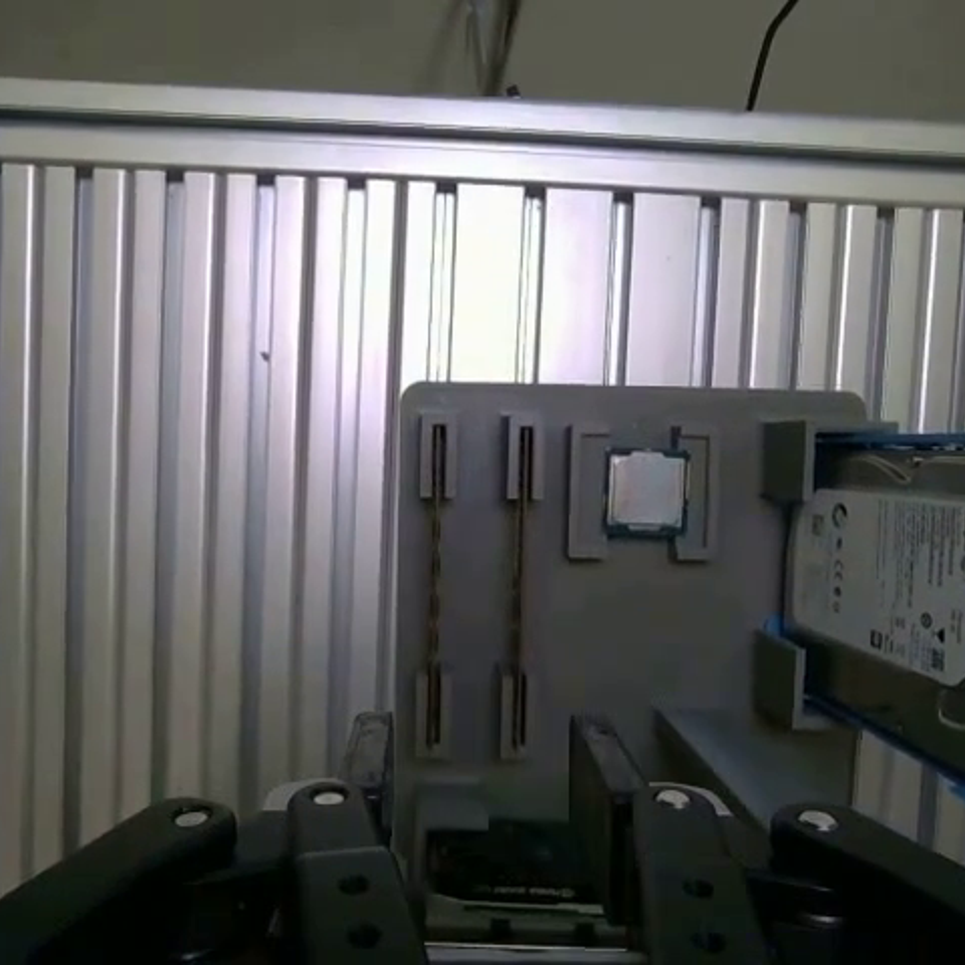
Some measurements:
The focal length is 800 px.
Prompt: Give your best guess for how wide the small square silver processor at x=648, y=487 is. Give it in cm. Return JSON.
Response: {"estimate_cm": 3.3}

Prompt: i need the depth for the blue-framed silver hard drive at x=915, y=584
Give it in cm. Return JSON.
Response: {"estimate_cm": 26.3}

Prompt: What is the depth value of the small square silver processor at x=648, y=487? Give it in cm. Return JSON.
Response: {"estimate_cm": 33.7}

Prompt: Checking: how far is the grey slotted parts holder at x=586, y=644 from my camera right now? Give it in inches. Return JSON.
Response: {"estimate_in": 13.9}

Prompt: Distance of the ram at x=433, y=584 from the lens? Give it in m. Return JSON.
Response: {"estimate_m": 0.347}

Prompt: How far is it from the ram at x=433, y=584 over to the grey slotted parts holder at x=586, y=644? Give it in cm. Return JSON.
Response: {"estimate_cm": 7.3}

